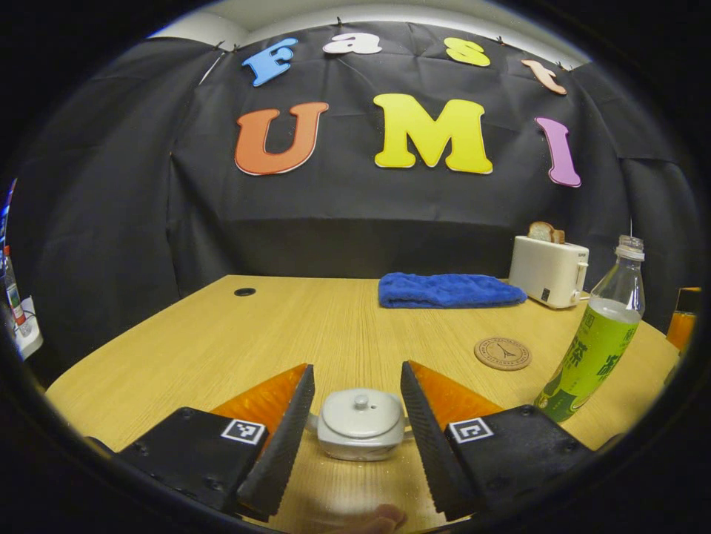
Operator: If you stretched a string from the teapot at 362,426 straight to the spot at pixel 498,325, how long would it be in millimetres?
Robot: Straight-line distance, the teapot at 362,426 to the spot at pixel 498,325: 342 mm.
Operator: Farther one, the teapot at 362,426 or the spot at pixel 426,305?
Robot: Comparing the spot at pixel 426,305 and the teapot at 362,426, the more distant object is the spot at pixel 426,305.
Operator: Calculate the distance from the spot at pixel 259,142 to the spot at pixel 150,244. [millimetres]
Robot: Measured in 3D, the distance from the spot at pixel 259,142 to the spot at pixel 150,244 is 515 mm.
Operator: Please tell me the depth of the spot at pixel 449,440 as seen from the camera. [millimetres]
Robot: Looking through the camera, the spot at pixel 449,440 is about 59 mm away.
Operator: Let me know the depth of the spot at pixel 150,244. [millimetres]
Robot: In this image, the depth of the spot at pixel 150,244 is roughly 553 mm.
Operator: So how far is the spot at pixel 426,305 from the spot at pixel 328,112 in millimetres?
Robot: In the real scene, the spot at pixel 426,305 and the spot at pixel 328,112 are separated by 664 mm, point to point.
Operator: depth of the spot at pixel 328,112
[millimetres]
Robot: Relative to the camera, the spot at pixel 328,112 sits at a depth of 568 mm.
Operator: Between the spot at pixel 259,142 and the spot at pixel 498,325, which is at greater depth?
Robot: Of the spot at pixel 259,142 and the spot at pixel 498,325, the camera is farther from the spot at pixel 259,142.
